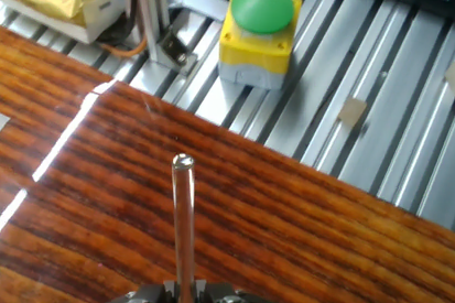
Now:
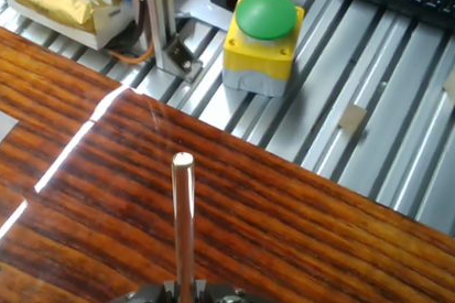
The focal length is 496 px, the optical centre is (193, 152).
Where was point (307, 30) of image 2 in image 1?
[305, 19]
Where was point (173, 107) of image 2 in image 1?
[169, 102]
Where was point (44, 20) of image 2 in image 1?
[32, 13]
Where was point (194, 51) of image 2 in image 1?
[188, 43]
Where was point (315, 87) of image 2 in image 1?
[314, 78]
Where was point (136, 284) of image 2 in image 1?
[135, 285]
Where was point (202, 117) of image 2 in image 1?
[198, 112]
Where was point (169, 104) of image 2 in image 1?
[164, 99]
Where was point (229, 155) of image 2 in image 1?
[227, 152]
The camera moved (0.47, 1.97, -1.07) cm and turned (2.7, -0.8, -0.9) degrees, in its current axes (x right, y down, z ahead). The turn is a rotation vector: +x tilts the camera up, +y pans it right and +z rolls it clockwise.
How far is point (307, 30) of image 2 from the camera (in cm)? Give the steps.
Same point in image 1: (305, 19)
Lens distortion: small
Without the rotation = (305, 19) rotated by (-2.7, 0.8, 0.9) degrees = (313, 45)
Shift in y = 45 - 30 = 15 px
Pixels from centre = 45 - 152 = -107 px
Depth = (focal length * move down - pixels from centre * move ahead) / shift = (496 * 1.97 - (-107) * (-1.07)) / 15 = (977.12 - 114.49) / 15 = 862.63 / 15 = 57.5 cm
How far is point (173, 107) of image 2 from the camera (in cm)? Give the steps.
Same point in image 1: (169, 102)
Lens distortion: small
Without the rotation = (169, 102) rotated by (-2.7, 0.8, 0.9) degrees = (177, 125)
Shift in y = 125 - 107 = 18 px
Pixels from centre = 125 - 152 = -27 px
Depth = (focal length * move down - pixels from centre * move ahead) / shift = (496 * 1.97 - (-27) * (-1.07)) / 18 = (977.12 - 28.89) / 18 = 948.23 / 18 = 52.7 cm
